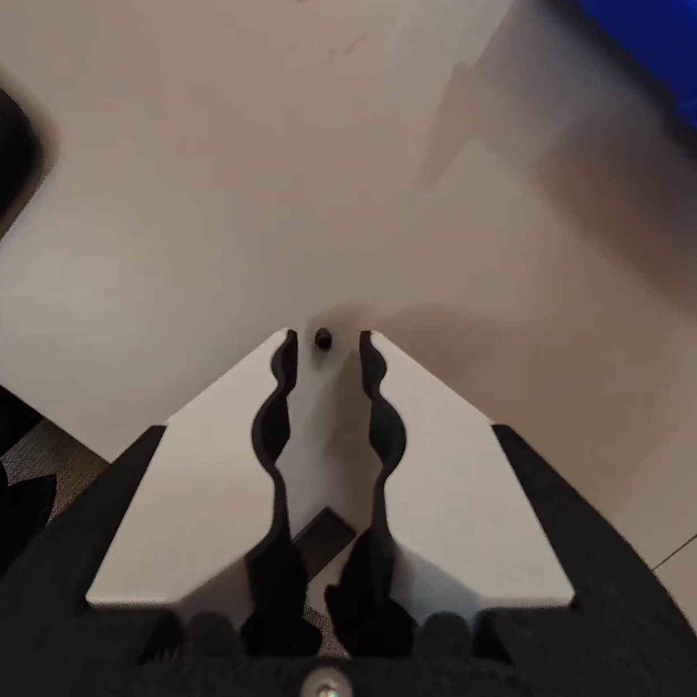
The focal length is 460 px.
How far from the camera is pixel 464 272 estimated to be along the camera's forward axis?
16.5 centimetres

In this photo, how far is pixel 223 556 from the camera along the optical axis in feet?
0.22

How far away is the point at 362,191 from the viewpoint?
157 millimetres

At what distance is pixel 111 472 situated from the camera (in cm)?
8.0

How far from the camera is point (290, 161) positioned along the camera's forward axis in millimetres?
153

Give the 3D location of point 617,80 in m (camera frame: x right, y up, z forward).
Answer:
(0.085, 0.084, 0.156)

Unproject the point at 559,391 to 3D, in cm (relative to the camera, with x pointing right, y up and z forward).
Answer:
(8.0, -1.8, 17.8)

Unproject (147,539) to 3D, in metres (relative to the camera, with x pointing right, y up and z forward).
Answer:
(-0.032, -0.030, 0.068)

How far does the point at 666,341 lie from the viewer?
0.18m

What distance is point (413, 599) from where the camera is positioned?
0.07 m

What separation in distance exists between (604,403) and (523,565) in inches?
5.37

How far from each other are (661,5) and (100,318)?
0.18 metres

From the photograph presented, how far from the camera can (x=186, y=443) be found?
8.8 centimetres

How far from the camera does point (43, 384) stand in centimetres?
16.0

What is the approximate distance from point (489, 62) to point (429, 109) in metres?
0.02
